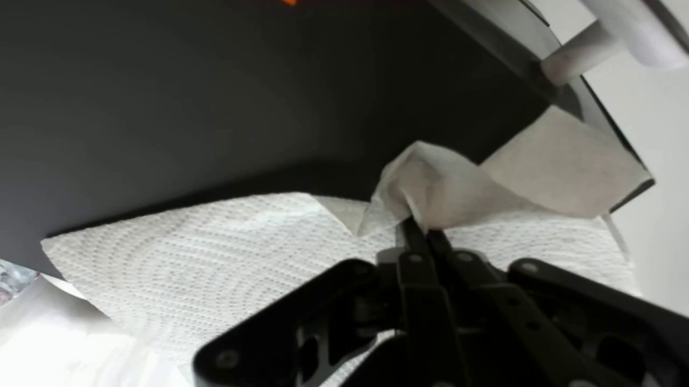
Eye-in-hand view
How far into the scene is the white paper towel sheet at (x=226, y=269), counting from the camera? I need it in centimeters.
18.2
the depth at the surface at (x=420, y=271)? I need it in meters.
0.118
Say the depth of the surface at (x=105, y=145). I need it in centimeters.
14.8
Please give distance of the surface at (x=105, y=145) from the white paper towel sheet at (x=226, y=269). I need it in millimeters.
72
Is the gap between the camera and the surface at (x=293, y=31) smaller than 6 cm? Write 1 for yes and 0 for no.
0
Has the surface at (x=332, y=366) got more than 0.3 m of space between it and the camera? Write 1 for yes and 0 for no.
0
